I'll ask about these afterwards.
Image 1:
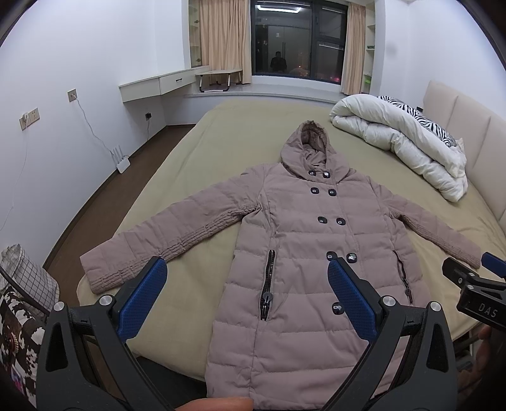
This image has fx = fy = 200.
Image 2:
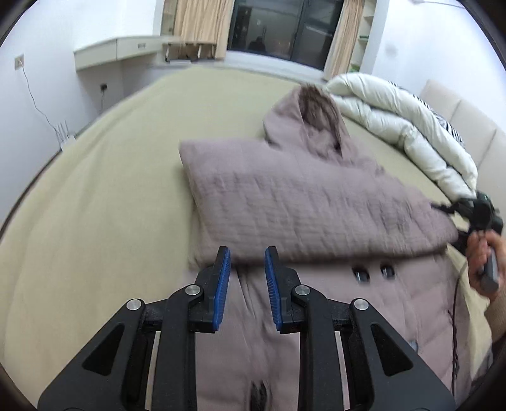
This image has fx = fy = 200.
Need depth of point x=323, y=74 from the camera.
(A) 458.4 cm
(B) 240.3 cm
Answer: (B)
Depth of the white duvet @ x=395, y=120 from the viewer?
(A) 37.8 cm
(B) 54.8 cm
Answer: (B)
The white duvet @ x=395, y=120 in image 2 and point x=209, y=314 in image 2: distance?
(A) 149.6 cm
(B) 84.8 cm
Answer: (B)
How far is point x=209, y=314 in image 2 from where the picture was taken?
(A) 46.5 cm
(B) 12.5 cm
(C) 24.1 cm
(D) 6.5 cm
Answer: (D)
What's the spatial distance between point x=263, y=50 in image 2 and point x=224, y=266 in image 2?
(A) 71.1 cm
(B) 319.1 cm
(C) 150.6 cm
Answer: (B)
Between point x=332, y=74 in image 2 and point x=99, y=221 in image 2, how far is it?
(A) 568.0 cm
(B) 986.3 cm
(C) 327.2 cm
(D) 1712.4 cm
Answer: (C)
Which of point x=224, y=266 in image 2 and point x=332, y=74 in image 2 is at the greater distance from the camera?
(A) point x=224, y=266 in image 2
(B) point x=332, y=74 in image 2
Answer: (B)
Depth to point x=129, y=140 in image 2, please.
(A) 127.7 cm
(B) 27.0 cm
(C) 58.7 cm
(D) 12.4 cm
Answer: (B)
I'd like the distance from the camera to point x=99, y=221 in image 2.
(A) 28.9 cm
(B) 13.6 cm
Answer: (B)
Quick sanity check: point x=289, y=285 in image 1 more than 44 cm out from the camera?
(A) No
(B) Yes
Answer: (A)
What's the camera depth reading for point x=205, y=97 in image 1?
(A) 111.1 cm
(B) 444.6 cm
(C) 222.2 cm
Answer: (C)
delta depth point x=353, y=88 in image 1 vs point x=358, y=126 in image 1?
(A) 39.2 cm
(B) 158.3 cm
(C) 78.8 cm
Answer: (B)
